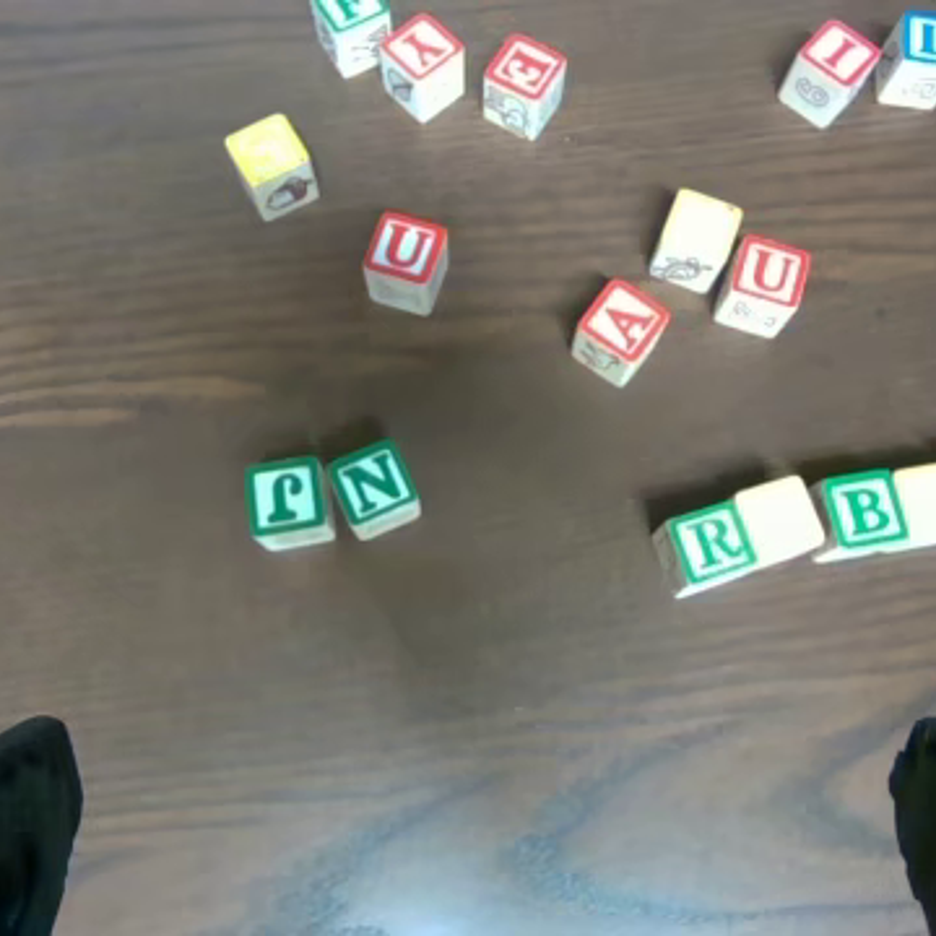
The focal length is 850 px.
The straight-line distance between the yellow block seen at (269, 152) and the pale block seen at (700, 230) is 197 millimetres.
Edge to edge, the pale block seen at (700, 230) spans 31 millimetres.
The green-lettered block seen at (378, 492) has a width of 30 millimetres.
